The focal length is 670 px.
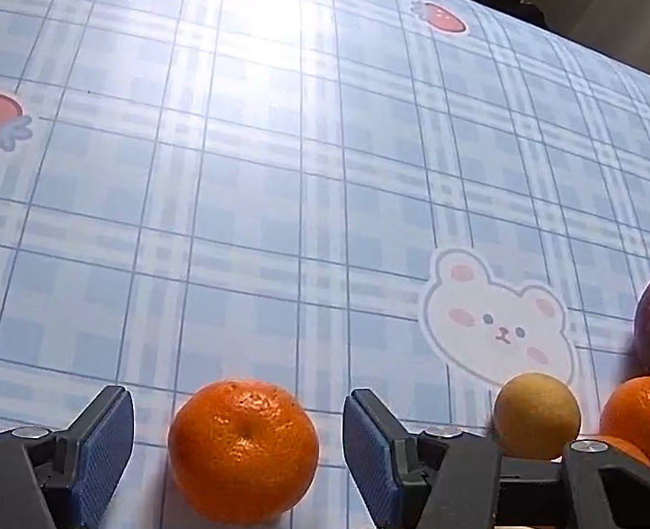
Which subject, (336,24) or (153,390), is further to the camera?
(336,24)

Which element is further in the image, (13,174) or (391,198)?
(391,198)

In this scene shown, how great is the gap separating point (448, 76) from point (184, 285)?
0.162 meters

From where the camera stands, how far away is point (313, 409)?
0.603 feet

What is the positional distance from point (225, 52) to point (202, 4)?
3.0cm

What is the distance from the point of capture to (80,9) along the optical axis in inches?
8.97

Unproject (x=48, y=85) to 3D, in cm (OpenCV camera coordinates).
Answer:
(-9.1, -6.0, 20.5)

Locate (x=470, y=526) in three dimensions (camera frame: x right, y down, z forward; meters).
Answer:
(0.019, 0.032, 0.077)

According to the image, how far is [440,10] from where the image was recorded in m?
0.319

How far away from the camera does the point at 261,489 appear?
14.5 cm

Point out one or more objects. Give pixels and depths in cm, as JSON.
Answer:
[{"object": "tangerine", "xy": [243, 464], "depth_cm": 14.4}]

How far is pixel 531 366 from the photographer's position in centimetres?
22.1

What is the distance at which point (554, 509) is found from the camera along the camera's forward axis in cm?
9.5

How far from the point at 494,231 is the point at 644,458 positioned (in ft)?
0.330

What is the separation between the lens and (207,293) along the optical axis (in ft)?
0.621

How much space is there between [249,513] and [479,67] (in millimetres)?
232

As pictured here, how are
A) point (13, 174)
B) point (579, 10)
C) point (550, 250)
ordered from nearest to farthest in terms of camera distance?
point (13, 174) < point (550, 250) < point (579, 10)

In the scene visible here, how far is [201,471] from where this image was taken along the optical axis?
0.144 meters
